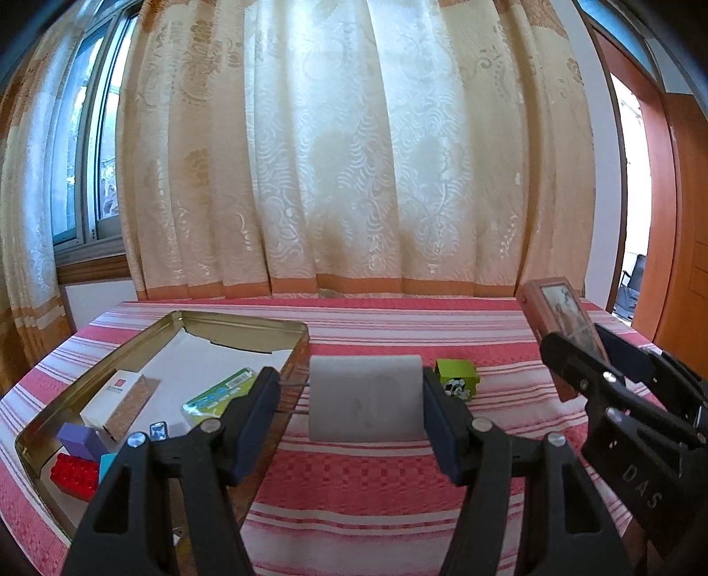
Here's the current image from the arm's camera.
**Question:** Estimate how far from the lens the spot at pixel (320, 206) is. (in m)
**Answer:** About 0.457 m

**Question:** Can you tell me which is farther away, the spot at pixel (305, 135) or the spot at pixel (467, 458)?
**Answer:** The spot at pixel (305, 135)

**Question:** Tell me the distance from the viewpoint to the spot at pixel (481, 356). (in m)
**Answer:** About 0.311 m

**Question:** I'd like to know the distance between the spot at pixel (320, 206) and the spot at pixel (467, 458). (in m)
**Answer:** About 0.457 m

**Question:** Based on this photo, what's the distance between the spot at pixel (401, 229) and the spot at pixel (160, 488), in m?
**Answer:** About 0.483 m

**Question:** Can you tell me which is farther away, the spot at pixel (160, 488) or the spot at pixel (192, 353)?
**Answer:** The spot at pixel (192, 353)

